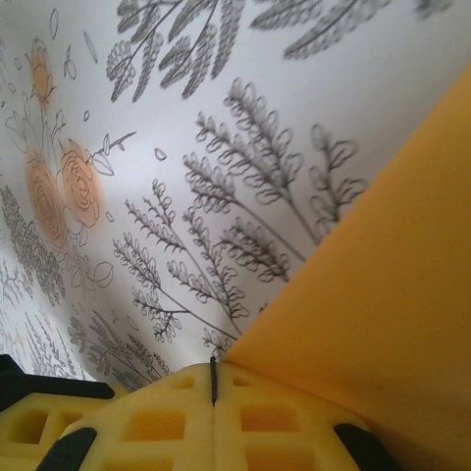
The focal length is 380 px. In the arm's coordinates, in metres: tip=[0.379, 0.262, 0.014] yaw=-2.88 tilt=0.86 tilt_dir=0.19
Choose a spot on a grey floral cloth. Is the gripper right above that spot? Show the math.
Grey floral cloth: pixel (140, 162)
Going straight down, the gripper lands at: (222, 376)
Gap right in the picture ≈ -0.027 m
Gap up in the picture ≈ 0.050 m
Picture right, in the arm's axes = (cos(yaw), sin(yaw)) = (cos(-2.88), sin(-2.88)) = (-0.966, -0.259)
Picture up, in the arm's axes = (-sin(yaw), cos(yaw)) = (0.259, -0.966)
Move = gap right × picture right + gap up × picture up = -0.027 × (-0.966, -0.259) + 0.050 × (0.259, -0.966) = (0.039, -0.041) m
New position = tip + move = (0.379, 0.262) + (0.039, -0.041) = (0.418, 0.221) m
Distance to move = √(0.039² + (-0.041)²) = 0.057 m
Lined up (within 0.02 m)? 0.057 ≥ 0.02, so no
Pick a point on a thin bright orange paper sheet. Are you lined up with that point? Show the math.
Thin bright orange paper sheet: pixel (404, 333)
Going straight down, the gripper lands at: (222, 376)
Gap right in the picture ≈ 0.039 m
Gap up in the picture ≈ 0.035 m
Picture right, in the arm's axes = (cos(yaw), sin(yaw)) = (cos(-2.88), sin(-2.88)) = (-0.966, -0.259)
Picture up, in the arm's axes = (-sin(yaw), cos(yaw)) = (0.259, -0.966)
Move = gap right × picture right + gap up × picture up = 0.039 × (-0.966, -0.259) + 0.035 × (0.259, -0.966) = (-0.029, -0.044) m
New position = tip + move = (0.379, 0.262) + (-0.029, -0.044) = (0.350, 0.218) m
Distance to move = √((-0.029)² + (-0.044)²) = 0.053 m
Lined up (within 0.02 m)? 0.053 ≥ 0.02, so no
